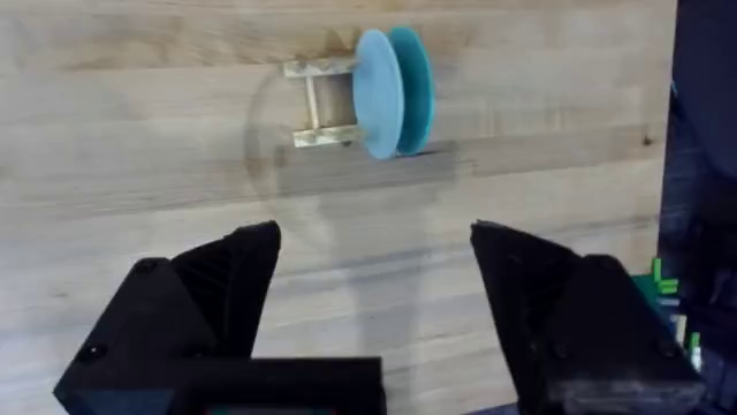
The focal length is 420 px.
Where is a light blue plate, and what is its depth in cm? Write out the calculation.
Position in the image: (377, 75)
Edge pixels: (373, 29), (383, 158)
Span in pixels = sqrt((383 - 373)**2 + (158 - 29)**2) = 129 px
Actual span ~ 11.0 cm
Distance from the camera = focal length * actual span / span in pixels = 420 * 11.0 / 129 = 35.8 cm
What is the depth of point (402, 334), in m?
0.508
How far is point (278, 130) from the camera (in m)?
0.431
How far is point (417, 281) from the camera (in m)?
0.499
